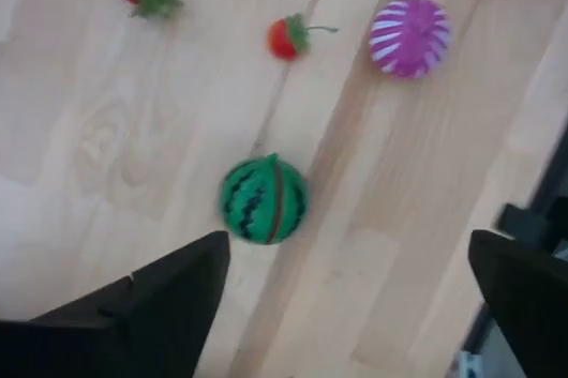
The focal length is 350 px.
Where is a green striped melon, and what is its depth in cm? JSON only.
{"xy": [263, 199], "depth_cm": 22.2}
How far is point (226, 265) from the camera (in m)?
0.105
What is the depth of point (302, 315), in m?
0.294
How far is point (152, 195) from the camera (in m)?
0.269
